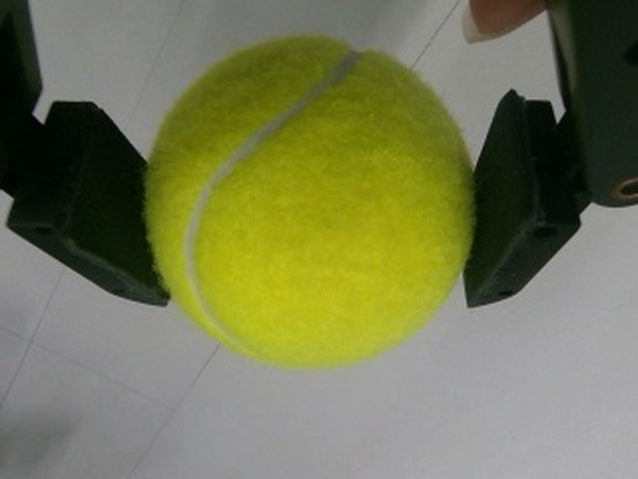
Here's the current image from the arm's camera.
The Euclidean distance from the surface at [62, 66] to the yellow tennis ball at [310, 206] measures 6.8 inches.
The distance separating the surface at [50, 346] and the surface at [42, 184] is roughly 9.0 inches.
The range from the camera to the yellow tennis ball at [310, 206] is 3.1 inches.
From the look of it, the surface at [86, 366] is 10.7 inches from the camera.
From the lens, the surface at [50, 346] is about 10.5 inches away.
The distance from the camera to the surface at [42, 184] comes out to 3.1 inches.
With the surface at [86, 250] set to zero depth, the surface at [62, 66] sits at 4.3 inches.
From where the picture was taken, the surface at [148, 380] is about 10.7 inches away.
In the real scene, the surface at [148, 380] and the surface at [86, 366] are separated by 1.5 inches, point to point.
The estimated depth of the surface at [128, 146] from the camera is 3.8 inches.
